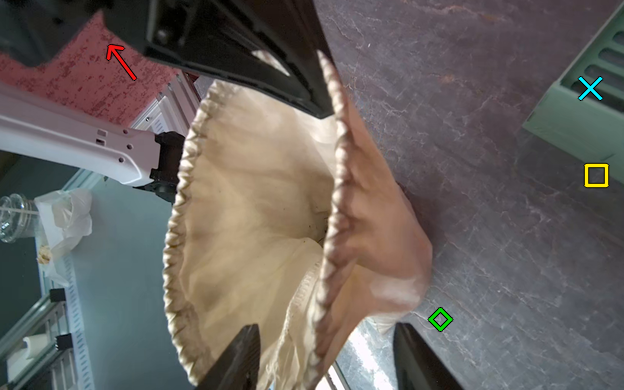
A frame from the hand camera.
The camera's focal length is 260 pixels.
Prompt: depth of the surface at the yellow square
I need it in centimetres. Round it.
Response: 28 cm

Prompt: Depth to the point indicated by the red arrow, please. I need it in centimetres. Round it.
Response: 52 cm

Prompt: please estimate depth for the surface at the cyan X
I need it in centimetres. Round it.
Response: 29 cm

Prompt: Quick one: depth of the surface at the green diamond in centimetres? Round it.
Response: 32 cm

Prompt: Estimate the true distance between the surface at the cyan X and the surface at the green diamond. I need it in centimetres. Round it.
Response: 32 cm

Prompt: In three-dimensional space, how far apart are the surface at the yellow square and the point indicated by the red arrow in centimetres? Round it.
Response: 81 cm

